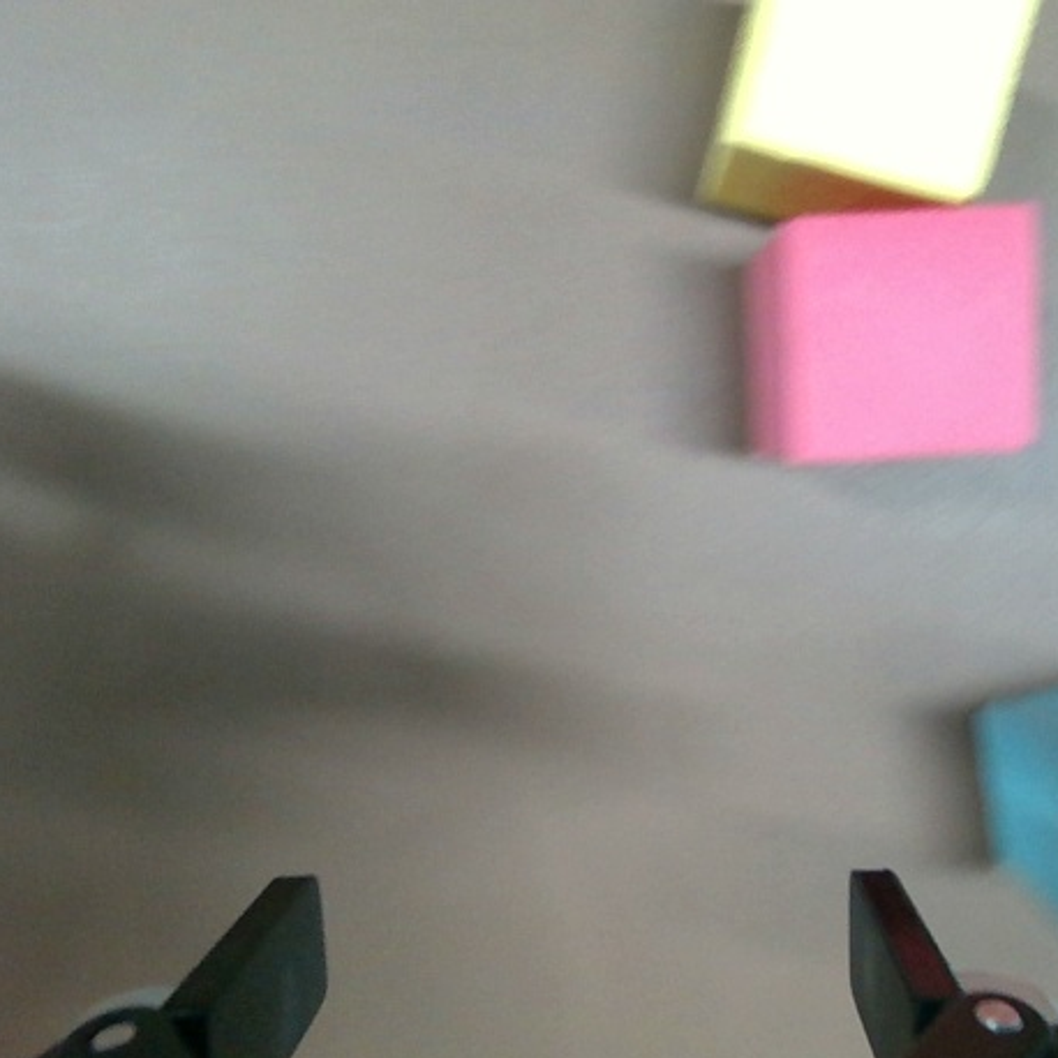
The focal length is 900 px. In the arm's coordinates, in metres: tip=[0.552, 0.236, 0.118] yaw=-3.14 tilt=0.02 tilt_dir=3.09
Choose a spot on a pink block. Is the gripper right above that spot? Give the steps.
Pink block: pixel (890, 324)
Spot straight below the gripper: (601, 702)
Error right in the picture ≈ 0.075 m
Error up in the picture ≈ 0.110 m
Picture right, in the arm's axes = (cos(yaw), sin(yaw)) = (cos(-3.14), sin(-3.14)) = (-1.000, -0.002)
Picture up, in the arm's axes = (-sin(yaw), cos(yaw)) = (0.002, -1.000)
Move = error right × picture right + error up × picture up = 0.075 × (-1.000, -0.002) + 0.110 × (0.002, -1.000) = (-0.075, -0.110) m
Goal = tip + move = (0.552, 0.236) + (-0.075, -0.110) = (0.477, 0.126) m
Distance to move = √((-0.075)² + (-0.110)²) = 0.133 m
Lined up (within 0.02 m)? 0.133 ≥ 0.02, so no
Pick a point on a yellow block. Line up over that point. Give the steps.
Yellow block: pixel (860, 102)
Spot straight below the gripper: (601, 702)
Error right in the picture ≈ 0.068 m
Error up in the picture ≈ 0.164 m
Picture right, in the arm's axes = (cos(yaw), sin(yaw)) = (cos(-3.14), sin(-3.14)) = (-1.000, -0.002)
Picture up, in the arm's axes = (-sin(yaw), cos(yaw)) = (0.002, -1.000)
Move = error right × picture right + error up × picture up = 0.068 × (-1.000, -0.002) + 0.164 × (0.002, -1.000) = (-0.068, -0.164) m
Goal = tip + move = (0.552, 0.236) + (-0.068, -0.164) = (0.484, 0.072) m
Distance to move = √((-0.068)² + (-0.164)²) = 0.178 m
Lined up already (within 0.02 m)? 0.178 ≥ 0.02, so no
